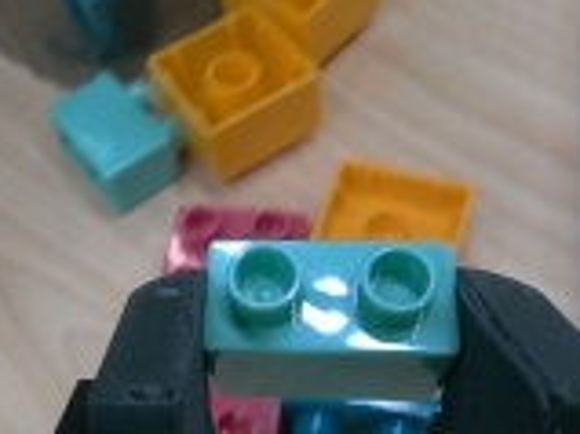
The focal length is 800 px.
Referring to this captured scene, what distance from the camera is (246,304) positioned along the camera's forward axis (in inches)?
3.67

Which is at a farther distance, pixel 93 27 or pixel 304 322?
pixel 93 27

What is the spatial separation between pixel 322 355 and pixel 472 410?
0.060ft

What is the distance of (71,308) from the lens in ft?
0.615

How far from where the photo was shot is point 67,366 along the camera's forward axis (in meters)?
0.178

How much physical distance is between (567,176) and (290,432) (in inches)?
3.69

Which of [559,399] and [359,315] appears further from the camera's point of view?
[359,315]

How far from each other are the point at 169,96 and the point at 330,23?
0.048 m

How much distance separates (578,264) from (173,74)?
0.356ft

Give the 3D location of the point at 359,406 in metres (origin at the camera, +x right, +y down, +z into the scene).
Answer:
(0.014, 0.037, 0.154)

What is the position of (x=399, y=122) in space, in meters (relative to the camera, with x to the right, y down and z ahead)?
(0.028, -0.024, 0.212)

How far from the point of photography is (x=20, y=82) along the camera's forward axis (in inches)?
9.19

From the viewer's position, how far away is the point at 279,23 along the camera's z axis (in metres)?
0.210

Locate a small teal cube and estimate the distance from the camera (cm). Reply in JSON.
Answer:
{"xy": [118, 140], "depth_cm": 19.6}

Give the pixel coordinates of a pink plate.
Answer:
[224, 227]

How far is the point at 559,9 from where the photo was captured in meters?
0.231

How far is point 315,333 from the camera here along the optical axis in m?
0.095

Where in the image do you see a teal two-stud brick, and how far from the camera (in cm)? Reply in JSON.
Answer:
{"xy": [326, 297], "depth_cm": 9.7}

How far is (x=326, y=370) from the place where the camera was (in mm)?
96

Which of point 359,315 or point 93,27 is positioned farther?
point 93,27
